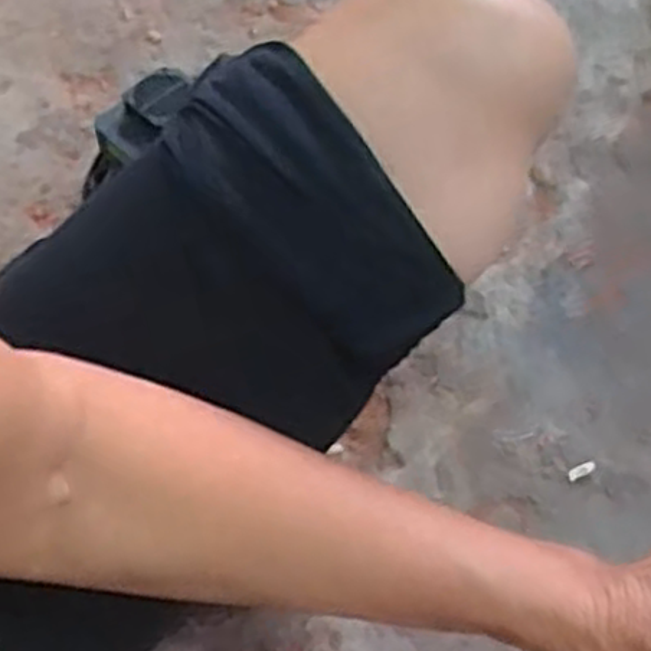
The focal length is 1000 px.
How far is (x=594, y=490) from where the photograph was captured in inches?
25.23

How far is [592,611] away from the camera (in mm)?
368

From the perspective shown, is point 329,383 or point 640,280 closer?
point 329,383

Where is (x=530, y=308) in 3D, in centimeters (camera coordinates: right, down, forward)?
(14.5, -1.2, 70.0)

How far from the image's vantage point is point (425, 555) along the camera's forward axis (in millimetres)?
361

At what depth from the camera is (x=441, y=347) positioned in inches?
27.30

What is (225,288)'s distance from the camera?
1.303 ft

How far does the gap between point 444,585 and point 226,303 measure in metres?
0.14

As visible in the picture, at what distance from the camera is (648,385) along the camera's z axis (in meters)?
0.67

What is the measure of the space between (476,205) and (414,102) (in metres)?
0.05

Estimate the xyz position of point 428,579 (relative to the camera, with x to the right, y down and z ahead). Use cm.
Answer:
(3.7, 9.1, 36.2)

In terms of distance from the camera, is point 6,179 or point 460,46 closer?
point 460,46

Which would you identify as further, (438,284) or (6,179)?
(6,179)

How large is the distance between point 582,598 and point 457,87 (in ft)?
0.65

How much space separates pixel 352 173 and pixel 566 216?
394 millimetres

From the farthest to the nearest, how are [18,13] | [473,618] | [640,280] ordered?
[18,13]
[640,280]
[473,618]

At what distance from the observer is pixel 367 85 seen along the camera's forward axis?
0.38 m

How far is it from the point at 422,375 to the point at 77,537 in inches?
14.68

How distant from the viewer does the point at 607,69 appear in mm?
783

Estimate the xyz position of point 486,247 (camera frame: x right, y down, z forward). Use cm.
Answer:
(6.4, -3.1, 39.6)

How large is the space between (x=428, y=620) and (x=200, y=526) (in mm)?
93

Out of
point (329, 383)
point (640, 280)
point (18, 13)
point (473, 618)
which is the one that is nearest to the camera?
point (473, 618)

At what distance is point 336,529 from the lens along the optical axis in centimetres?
35.5
